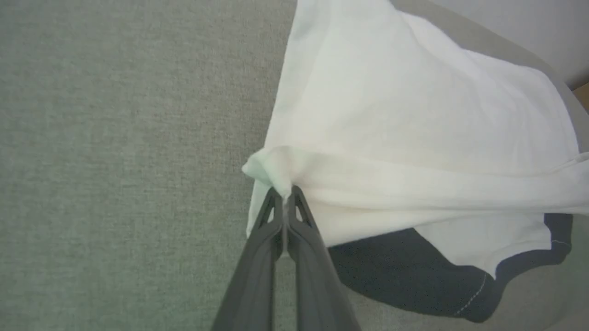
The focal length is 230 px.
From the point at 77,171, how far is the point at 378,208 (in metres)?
0.170

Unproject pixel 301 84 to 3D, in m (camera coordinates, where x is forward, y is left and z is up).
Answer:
(0.150, -0.006, 0.050)

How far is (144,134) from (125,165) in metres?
0.020

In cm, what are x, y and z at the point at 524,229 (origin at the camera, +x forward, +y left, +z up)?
(18.6, -20.0, -5.9)

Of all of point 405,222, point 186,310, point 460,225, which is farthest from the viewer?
point 460,225

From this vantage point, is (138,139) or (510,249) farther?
(510,249)

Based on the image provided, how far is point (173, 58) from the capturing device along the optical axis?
15.4cm

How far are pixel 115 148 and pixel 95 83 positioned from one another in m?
0.047

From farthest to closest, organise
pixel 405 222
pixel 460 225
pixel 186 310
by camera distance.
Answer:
pixel 460 225 > pixel 405 222 > pixel 186 310

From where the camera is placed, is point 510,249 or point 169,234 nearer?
point 169,234

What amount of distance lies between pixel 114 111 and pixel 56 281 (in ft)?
0.298

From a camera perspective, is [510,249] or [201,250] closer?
[201,250]

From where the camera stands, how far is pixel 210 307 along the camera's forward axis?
11.3 cm

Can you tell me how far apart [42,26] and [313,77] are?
0.575 feet

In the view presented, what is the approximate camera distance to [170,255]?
11.6 cm

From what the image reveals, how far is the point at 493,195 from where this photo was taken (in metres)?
0.169

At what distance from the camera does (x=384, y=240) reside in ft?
0.497

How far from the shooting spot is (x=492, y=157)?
0.604ft

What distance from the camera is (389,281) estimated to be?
14.5cm

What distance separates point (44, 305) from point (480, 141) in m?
0.293

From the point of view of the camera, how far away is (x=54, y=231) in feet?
0.345

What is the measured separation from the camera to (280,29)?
194 mm

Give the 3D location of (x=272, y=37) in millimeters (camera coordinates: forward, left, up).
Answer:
(187, 17, 102)
